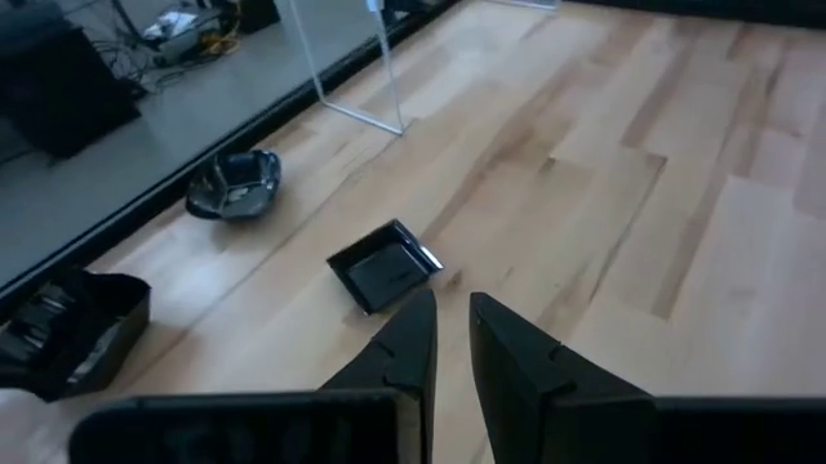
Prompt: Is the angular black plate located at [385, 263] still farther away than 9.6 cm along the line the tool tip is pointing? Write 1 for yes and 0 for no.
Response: 1

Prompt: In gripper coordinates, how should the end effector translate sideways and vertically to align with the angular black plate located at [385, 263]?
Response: Left: 3 cm, down: 7 cm.

